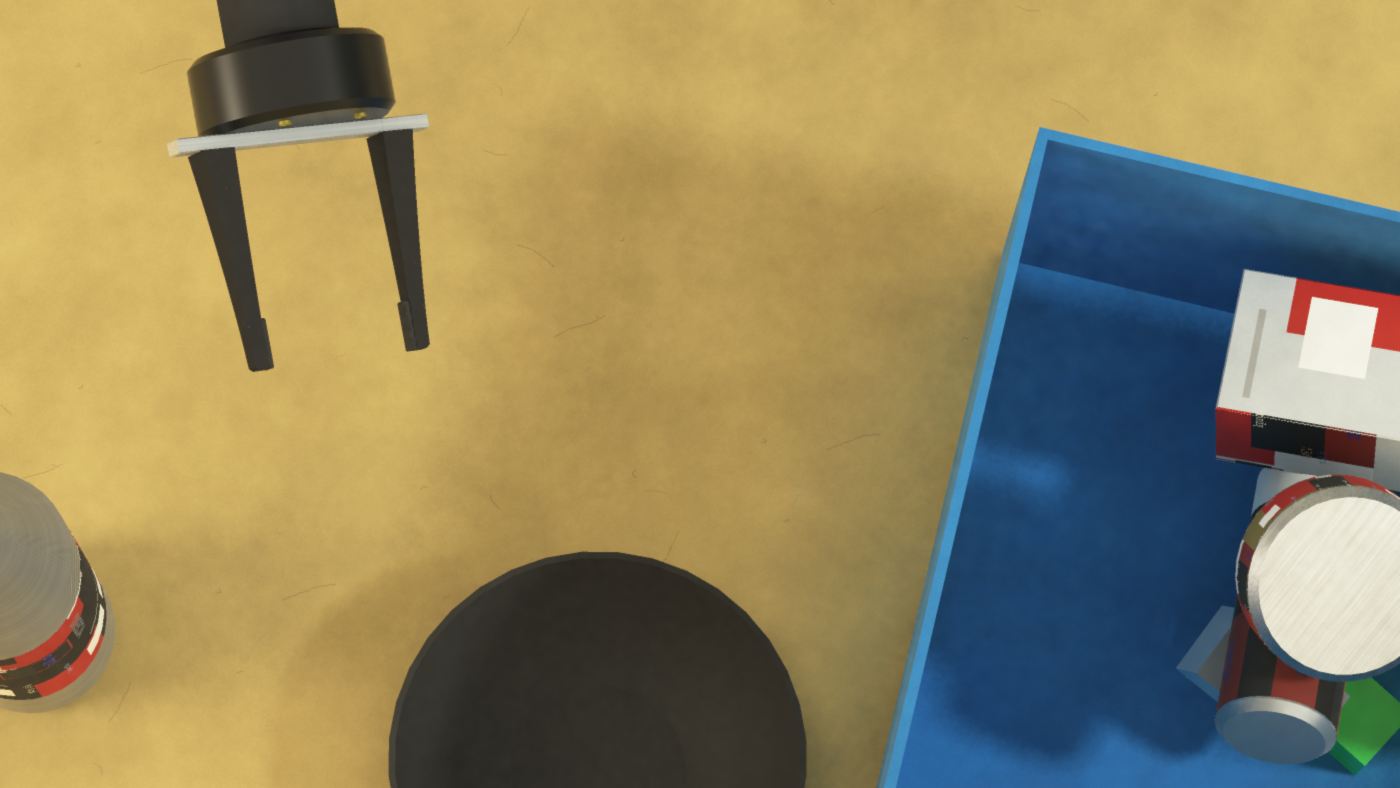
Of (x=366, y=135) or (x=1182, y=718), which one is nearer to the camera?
(x=366, y=135)

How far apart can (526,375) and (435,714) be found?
0.563ft

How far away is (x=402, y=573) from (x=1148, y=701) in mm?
348

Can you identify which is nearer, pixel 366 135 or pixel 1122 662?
pixel 366 135

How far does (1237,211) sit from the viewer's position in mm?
2196

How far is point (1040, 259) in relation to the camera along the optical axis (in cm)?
235.4

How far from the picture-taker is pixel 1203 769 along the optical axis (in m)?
2.32

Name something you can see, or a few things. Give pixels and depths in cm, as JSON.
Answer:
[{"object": "can", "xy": [1325, 577], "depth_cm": 214.7}]

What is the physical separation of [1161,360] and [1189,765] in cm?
19.0

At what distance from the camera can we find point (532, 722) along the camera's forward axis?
7.610 ft

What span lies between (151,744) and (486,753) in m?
0.15

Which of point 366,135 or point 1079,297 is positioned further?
point 1079,297

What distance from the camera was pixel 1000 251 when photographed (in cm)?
237.4

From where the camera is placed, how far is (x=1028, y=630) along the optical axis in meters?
2.33

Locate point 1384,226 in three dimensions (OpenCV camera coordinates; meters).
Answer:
(0.292, -0.072, 2.163)

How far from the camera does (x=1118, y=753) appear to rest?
2321 millimetres

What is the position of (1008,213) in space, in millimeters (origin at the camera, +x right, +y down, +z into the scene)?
(145, -85, 2378)

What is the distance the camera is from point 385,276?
2367mm
